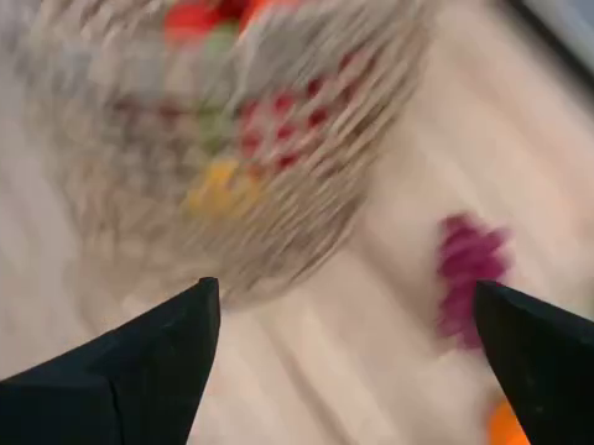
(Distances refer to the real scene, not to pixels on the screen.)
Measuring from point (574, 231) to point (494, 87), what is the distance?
16.9cm

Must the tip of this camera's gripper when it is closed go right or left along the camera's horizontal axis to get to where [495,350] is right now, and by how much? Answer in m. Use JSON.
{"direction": "right", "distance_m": 0.033}

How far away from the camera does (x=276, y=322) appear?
424 mm

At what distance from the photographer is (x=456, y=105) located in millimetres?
420

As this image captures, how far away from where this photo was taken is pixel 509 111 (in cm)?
40.7

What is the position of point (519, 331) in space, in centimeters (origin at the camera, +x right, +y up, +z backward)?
(4.8, -2.4, -8.4)

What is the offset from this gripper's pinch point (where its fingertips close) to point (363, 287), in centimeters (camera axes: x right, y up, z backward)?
(5.3, -4.8, -30.2)

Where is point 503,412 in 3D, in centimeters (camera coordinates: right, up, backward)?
(18.3, -16.9, -34.6)

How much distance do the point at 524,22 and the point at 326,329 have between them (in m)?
0.390

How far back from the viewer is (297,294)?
424 millimetres

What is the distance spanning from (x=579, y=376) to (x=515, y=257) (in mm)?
358

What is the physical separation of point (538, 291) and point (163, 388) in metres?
0.400

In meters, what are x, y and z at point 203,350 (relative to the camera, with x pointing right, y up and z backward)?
(-0.021, -0.029, -0.093)

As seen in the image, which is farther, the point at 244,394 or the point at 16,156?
the point at 16,156

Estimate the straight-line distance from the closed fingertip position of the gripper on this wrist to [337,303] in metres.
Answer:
0.313

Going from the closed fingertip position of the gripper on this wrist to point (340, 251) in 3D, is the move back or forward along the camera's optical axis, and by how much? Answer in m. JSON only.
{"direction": "forward", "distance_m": 0.311}

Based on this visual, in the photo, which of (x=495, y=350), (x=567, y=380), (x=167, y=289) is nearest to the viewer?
(x=567, y=380)

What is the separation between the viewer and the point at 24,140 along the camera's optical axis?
1.730 ft

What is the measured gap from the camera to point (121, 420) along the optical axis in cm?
6.2

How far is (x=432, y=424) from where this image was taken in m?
0.377

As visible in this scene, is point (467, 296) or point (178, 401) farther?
point (467, 296)

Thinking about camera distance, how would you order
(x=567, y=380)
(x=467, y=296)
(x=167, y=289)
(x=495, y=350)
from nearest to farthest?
(x=567, y=380) → (x=495, y=350) → (x=467, y=296) → (x=167, y=289)

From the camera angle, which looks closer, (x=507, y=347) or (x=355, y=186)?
(x=507, y=347)

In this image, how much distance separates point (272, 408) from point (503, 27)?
473 millimetres

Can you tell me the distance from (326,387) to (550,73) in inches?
15.70

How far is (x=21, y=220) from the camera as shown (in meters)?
0.508

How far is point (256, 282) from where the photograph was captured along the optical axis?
42.2 centimetres
